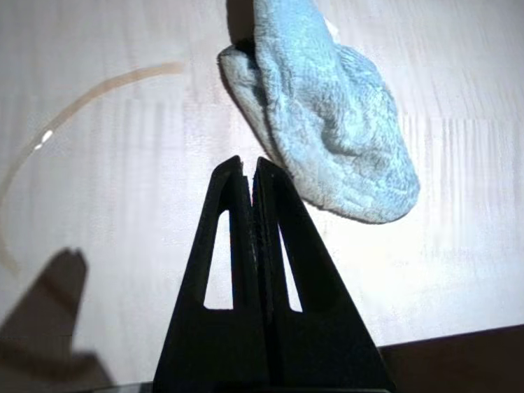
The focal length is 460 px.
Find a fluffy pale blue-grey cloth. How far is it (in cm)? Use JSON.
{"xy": [313, 98], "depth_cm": 32.9}
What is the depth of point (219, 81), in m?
0.353
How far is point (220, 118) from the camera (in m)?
0.349
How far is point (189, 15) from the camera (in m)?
0.351
